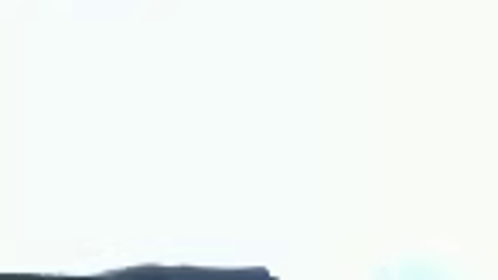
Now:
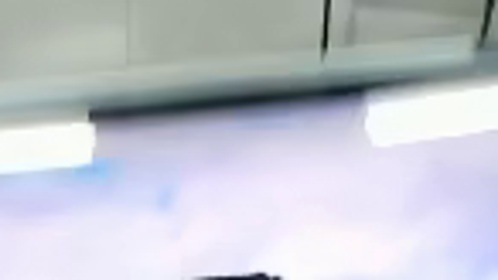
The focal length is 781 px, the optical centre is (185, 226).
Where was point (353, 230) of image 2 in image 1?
[448, 105]
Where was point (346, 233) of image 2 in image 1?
[439, 109]
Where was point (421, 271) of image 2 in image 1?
out of view
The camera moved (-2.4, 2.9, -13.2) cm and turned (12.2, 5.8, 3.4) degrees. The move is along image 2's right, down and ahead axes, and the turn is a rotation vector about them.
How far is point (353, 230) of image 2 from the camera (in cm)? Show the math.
Match in image 1: (448, 105)
Lens distortion: small
With the camera's turn undone = (448, 105) rotated by (-12.2, -5.8, -3.4) degrees = (357, 261)
Parallax in y = 261 - 230 = 31 px
Pixels from centre = 261 - 226 = 35 px
Depth = (focal length * move down - pixels from centre * move ahead) / parallax = (781 * 2.9 - 35 * (-13.2)) / 31 = (2264.9 - (-462)) / 31 = 2726.9 / 31 = 88.0 cm
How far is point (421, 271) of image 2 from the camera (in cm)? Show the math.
Match in image 1: out of view, so can't triangulate
Depth by eye: about 84.1 cm
